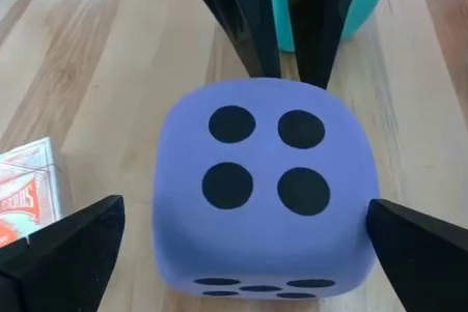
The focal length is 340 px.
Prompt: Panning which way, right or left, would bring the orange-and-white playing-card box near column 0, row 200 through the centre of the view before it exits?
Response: Left

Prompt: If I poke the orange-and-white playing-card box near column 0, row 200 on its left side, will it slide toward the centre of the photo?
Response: Yes

